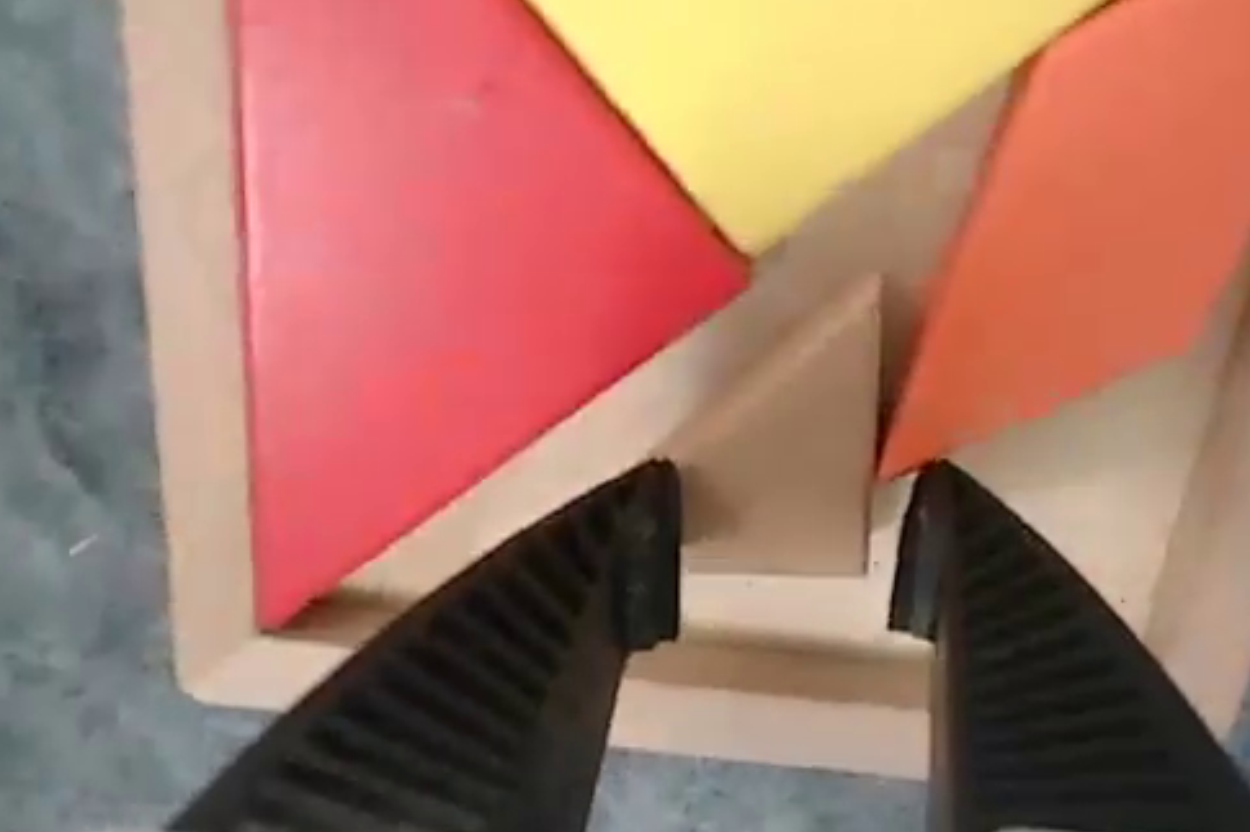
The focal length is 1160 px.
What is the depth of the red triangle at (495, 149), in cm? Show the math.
Real size ≈ 3.8 cm
Edges: (238, 161), (642, 143)
Size in the image = √((642 - 238)² + (161 - 143)²) = 404 px
Depth = focal length × real size / size in the image = 1160 × 3.8 / 404 = 10.9 cm
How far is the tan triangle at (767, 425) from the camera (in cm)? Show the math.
Real size ≈ 2.0 cm
Edges: (693, 421), (876, 431)
Size in the image = √((876 - 693)² + (431 - 421)²) = 183 px
Depth = focal length × real size / size in the image = 1160 × 2.0 / 183 = 12.7 cm
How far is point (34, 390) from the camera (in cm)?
12.9
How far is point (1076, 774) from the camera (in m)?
0.09
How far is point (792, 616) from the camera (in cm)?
13.7
